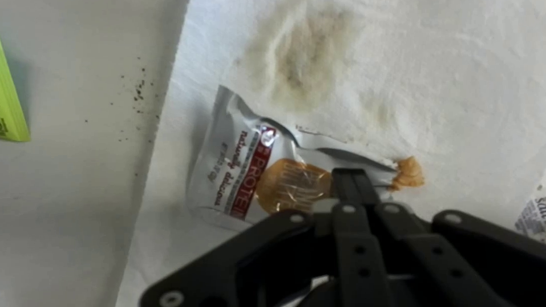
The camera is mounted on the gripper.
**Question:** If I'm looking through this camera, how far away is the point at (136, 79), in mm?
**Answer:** It's about 184 mm away.

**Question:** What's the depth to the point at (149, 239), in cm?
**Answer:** It's about 20.4 cm away.

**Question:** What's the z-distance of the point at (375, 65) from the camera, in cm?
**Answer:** Roughly 17.1 cm.

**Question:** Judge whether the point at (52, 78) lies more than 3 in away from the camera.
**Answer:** yes

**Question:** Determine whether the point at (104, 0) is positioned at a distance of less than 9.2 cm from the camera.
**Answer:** no

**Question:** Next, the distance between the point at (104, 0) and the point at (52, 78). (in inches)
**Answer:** They're about 1.9 in apart.

